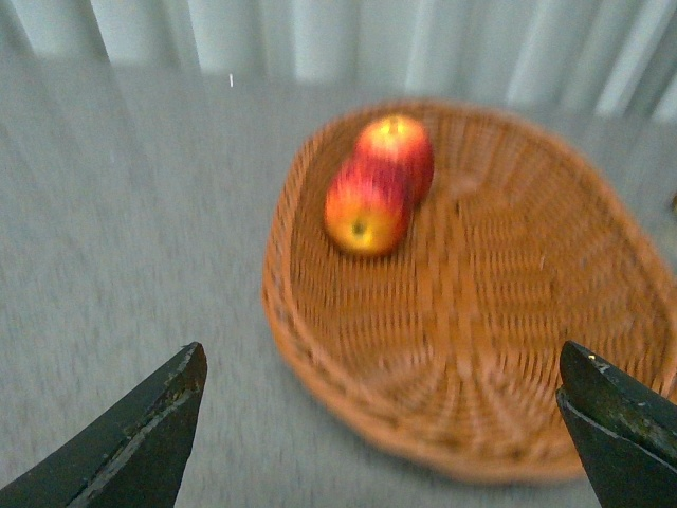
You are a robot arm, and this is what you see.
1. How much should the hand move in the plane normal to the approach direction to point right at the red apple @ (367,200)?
It's 11mm to the right and 37mm down.
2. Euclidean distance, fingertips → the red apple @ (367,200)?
About 191mm straight-line.
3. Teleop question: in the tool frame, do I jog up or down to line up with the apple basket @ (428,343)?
Move down.
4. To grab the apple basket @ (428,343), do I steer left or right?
Right, as far as I can tell.
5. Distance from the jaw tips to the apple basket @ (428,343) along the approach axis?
About 127mm, forward only.
